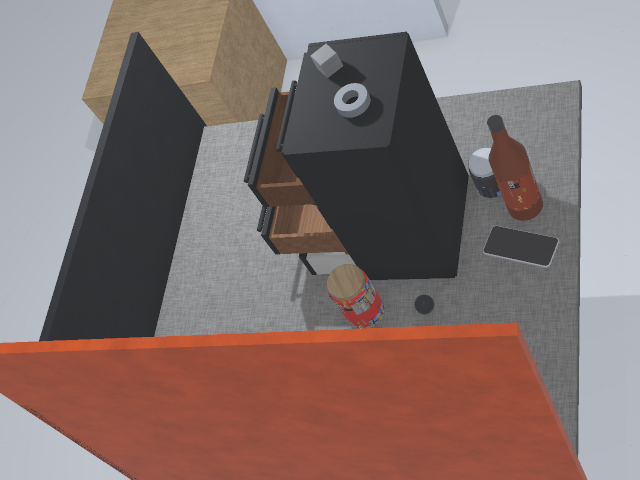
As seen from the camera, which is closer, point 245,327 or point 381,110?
point 381,110

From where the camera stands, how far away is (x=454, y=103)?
2.421 metres

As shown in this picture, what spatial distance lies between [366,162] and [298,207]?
460mm

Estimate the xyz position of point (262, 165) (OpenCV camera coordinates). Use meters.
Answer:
(-0.114, -0.148, 2.045)

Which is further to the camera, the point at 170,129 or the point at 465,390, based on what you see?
the point at 170,129

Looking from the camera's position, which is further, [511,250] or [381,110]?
[511,250]

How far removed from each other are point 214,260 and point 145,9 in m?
1.633

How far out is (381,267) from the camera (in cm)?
218.7

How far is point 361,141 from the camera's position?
182.7 centimetres

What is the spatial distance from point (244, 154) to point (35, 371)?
0.962m

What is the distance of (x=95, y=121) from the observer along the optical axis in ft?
14.077

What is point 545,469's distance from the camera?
185.7cm

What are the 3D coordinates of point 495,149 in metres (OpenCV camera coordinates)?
(0.345, -0.178, 2.022)

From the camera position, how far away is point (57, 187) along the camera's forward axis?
13.659 feet

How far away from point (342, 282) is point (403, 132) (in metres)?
0.374

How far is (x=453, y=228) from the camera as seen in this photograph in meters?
2.163

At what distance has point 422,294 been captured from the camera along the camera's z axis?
2139 mm
